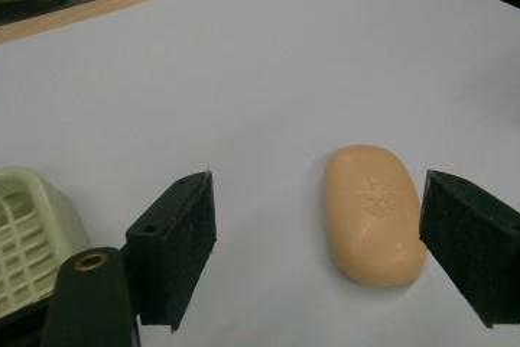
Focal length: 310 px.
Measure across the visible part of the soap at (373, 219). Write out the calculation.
Physical span: about 8.9 cm
Endpoints: (364, 145), (382, 287)
Span in the image = sqrt((382 - 364)^2 + (287 - 145)^2) = 143 px
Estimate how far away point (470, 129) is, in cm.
24.5
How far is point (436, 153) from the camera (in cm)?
23.0
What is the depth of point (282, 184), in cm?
21.1
